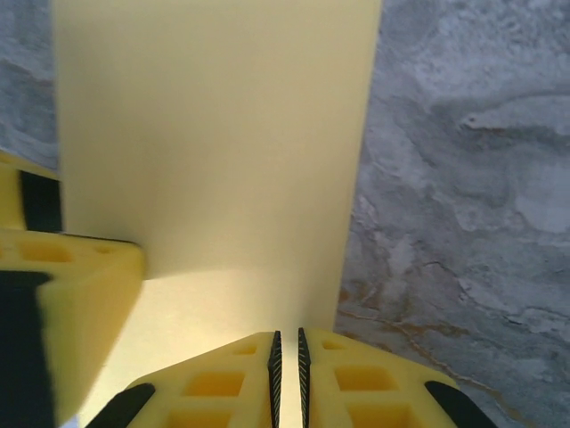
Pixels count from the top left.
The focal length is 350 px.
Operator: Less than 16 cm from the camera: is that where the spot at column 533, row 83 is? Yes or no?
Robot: Yes.
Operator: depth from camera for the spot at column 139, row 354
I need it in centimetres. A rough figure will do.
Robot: 11 cm.
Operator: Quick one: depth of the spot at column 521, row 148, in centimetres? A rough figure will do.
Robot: 7 cm.
